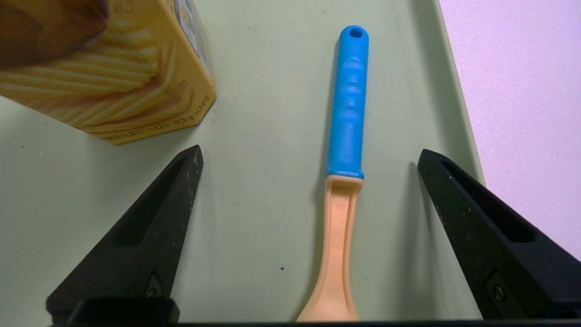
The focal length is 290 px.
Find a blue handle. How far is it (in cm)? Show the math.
Pixel: (346, 141)
Opposite edges: (333, 101), (365, 102)
Span in pixels = √((365 − 333)² + (102 − 101)²) = 32 px
True span ≈ 1.4 cm
Distance = focal length × true span / span in pixels = 290 × 1.4 / 32 = 12.7 cm
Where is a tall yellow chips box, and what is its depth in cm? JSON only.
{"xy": [105, 66], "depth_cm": 7.8}
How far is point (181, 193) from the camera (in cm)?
9.8
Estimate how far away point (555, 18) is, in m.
0.149
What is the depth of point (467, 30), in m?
0.147
